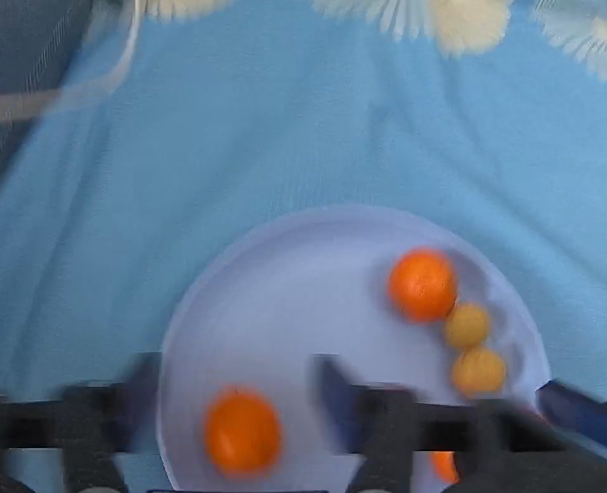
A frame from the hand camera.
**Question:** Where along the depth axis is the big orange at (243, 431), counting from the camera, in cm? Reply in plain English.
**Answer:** Measured from the camera, the big orange at (243, 431) is 17.6 cm away.

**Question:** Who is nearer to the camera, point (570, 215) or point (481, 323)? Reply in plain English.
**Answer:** Looking at point (570, 215) and point (481, 323), what sits nearer the lens is point (481, 323).

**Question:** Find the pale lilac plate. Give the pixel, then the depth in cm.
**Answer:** (317, 270), 24.4 cm

